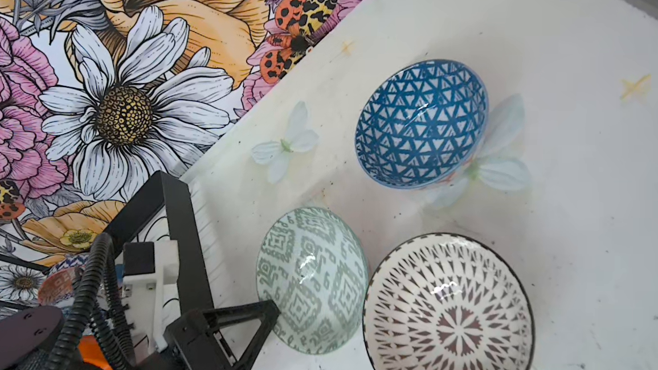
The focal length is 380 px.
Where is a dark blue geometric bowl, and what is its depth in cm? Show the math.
Pixel: (424, 114)
Endpoints: (382, 84), (461, 163)
Size in pixels = √((461 − 382)² + (163 − 84)²) = 112 px
True size ≈ 10.2 cm
Depth = focal length × true size / size in pixels = 380 × 10.2 / 112 = 34.6 cm
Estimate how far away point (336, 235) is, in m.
0.34
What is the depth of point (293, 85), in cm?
56.1
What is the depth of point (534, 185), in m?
0.31
